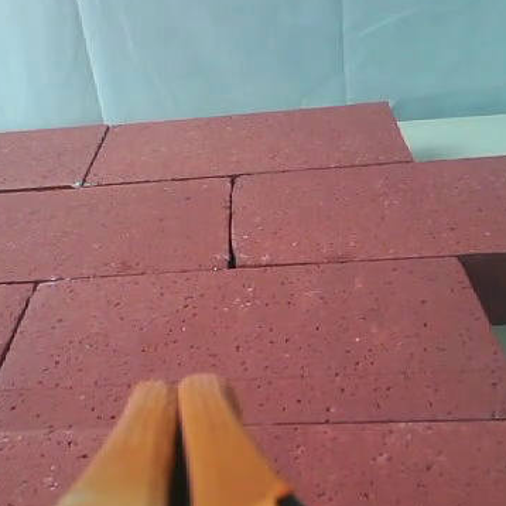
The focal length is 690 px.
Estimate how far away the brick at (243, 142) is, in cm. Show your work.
Physical span ≈ 23.2 cm
Edges: (99, 154), (399, 131)
Span in the image = √((399 - 99)² + (154 - 131)²) = 301 px
Distance = focal length × physical span / span in the image = 690 × 23.2 / 301 = 53.2 cm
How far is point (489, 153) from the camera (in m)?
0.580
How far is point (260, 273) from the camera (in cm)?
38.6
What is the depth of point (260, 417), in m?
0.295
